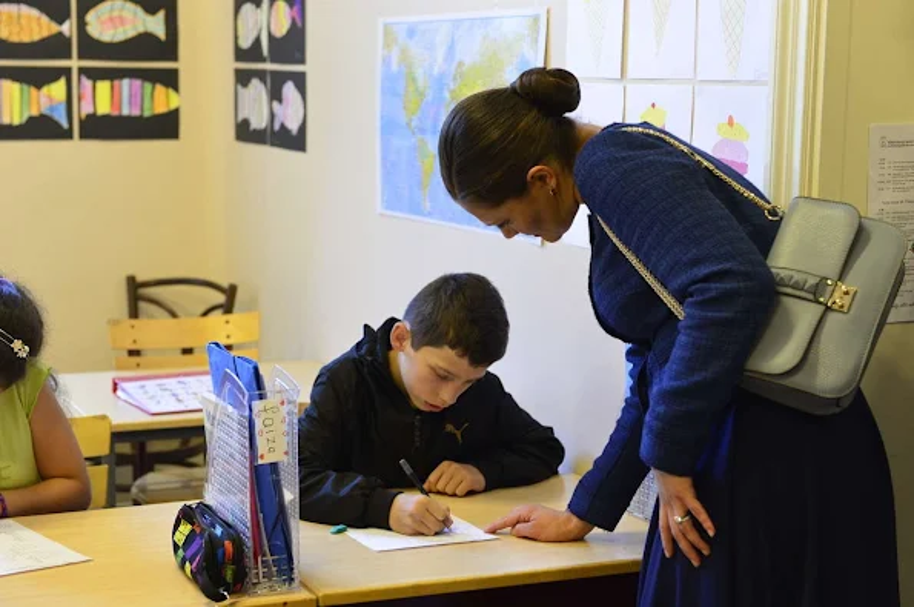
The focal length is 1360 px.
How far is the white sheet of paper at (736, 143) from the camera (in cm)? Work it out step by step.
Endpoints: (762, 85), (762, 190)
Real size ~ 18.1 cm
Size in pixels = 190 - 85 = 105 px
Distance = focal length * real size / size in pixels = 1360 * 18.1 / 105 = 234.4 cm
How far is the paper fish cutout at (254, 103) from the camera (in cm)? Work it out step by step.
Endpoints: (252, 77), (253, 130)
Real size ~ 18.3 cm
Size in pixels = sqrt((253 - 252)**2 + (130 - 77)**2) = 53 px
Distance = focal length * real size / size in pixels = 1360 * 18.3 / 53 = 469.6 cm
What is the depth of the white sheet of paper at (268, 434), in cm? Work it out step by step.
Endpoints: (268, 398), (272, 463)
Real size ~ 9.2 cm
Size in pixels = sqrt((272 - 268)**2 + (463 - 398)**2) = 65 px
Distance = focal length * real size / size in pixels = 1360 * 9.2 / 65 = 192.5 cm
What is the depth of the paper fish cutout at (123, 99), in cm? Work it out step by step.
Endpoints: (79, 96), (178, 96)
Real size ~ 37.1 cm
Size in pixels = 178 - 79 = 99 px
Distance = focal length * real size / size in pixels = 1360 * 37.1 / 99 = 509.7 cm
